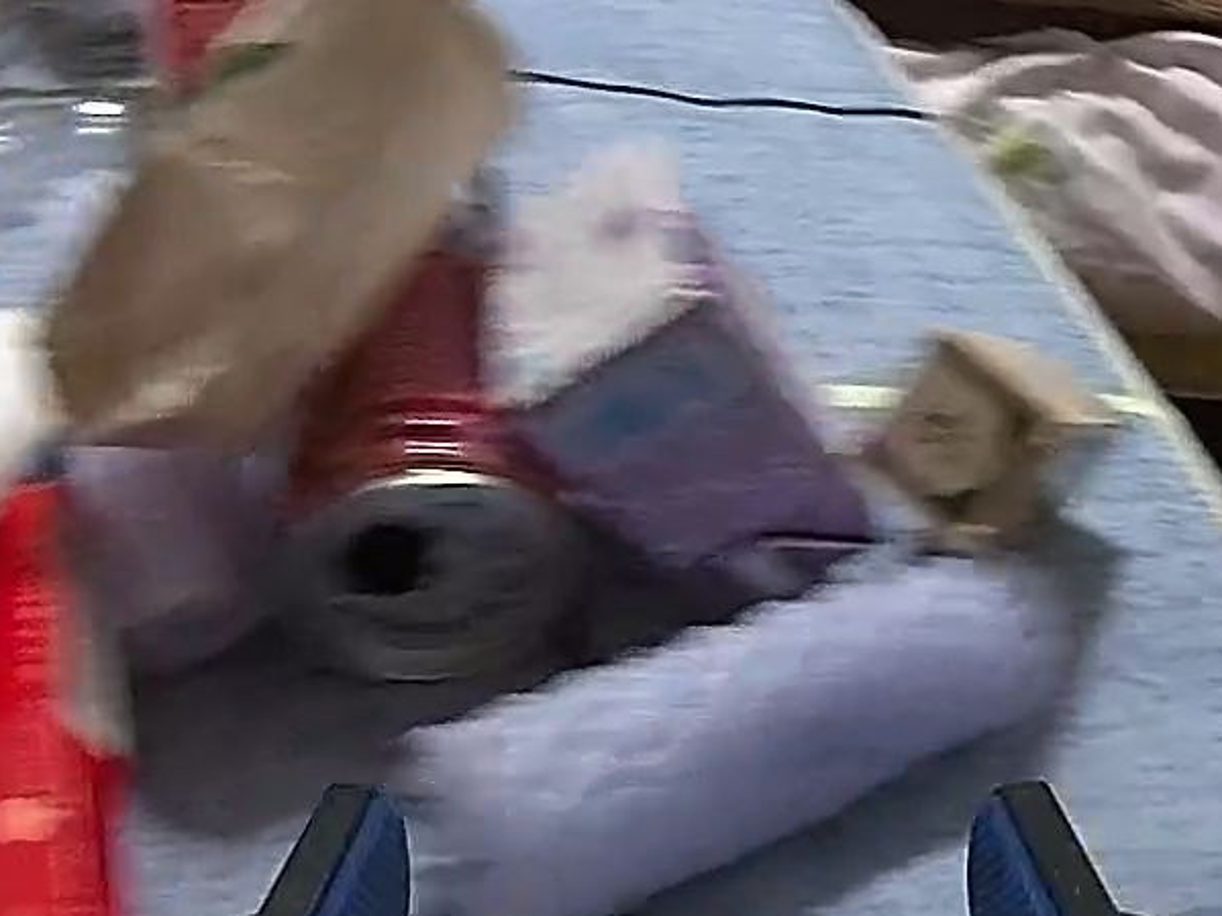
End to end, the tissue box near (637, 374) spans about 7 centimetres.
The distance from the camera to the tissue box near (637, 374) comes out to 19 centimetres.
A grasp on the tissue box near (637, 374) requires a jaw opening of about 4 centimetres.
